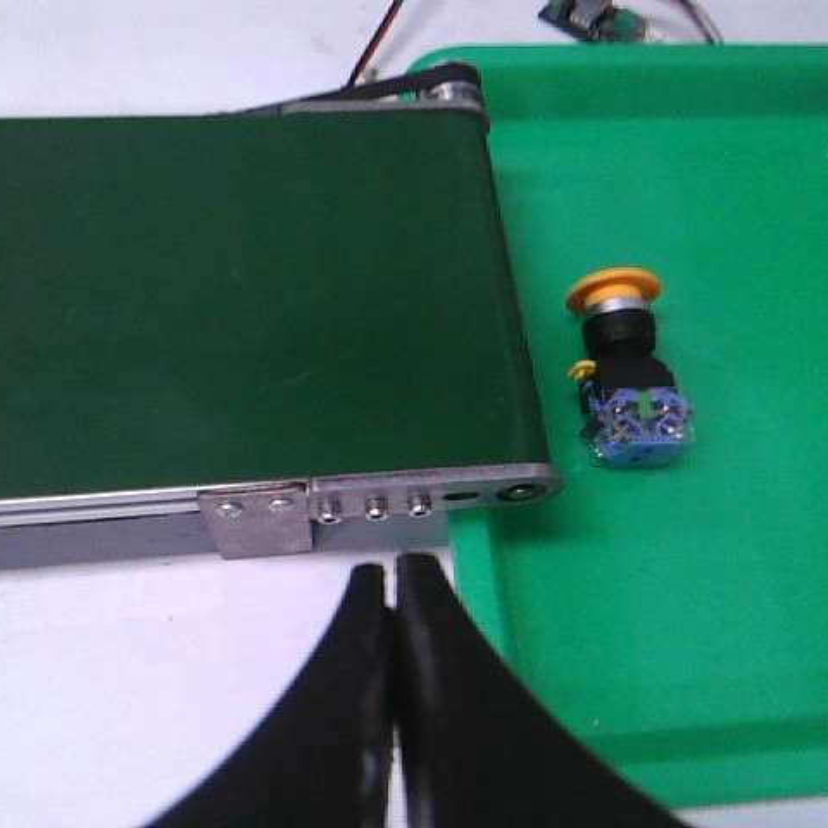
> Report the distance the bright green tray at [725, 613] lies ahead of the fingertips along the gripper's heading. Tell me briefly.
Around 17.0 centimetres to go.
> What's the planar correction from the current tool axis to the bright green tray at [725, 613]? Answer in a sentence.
Go 12.0 centimetres right and 11.6 centimetres down.
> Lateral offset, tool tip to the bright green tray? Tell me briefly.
About 12.0 centimetres right, I think.
